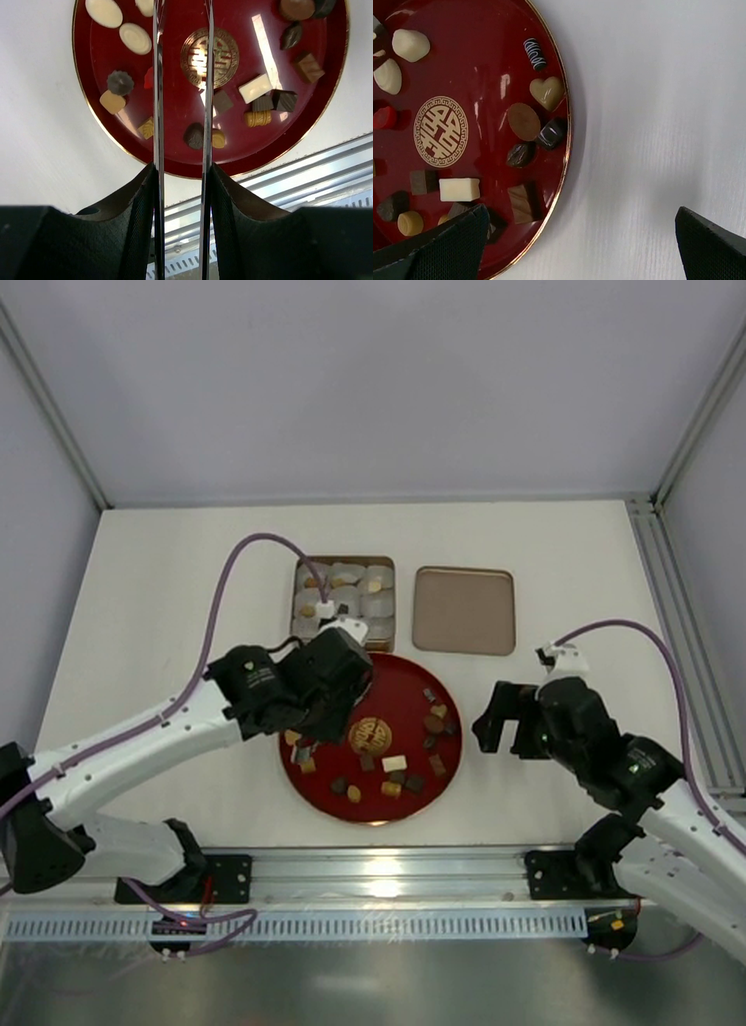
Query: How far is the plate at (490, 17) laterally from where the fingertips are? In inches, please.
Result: Maybe 3.4 inches left.
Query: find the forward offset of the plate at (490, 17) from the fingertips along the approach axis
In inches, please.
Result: Roughly 8.1 inches.
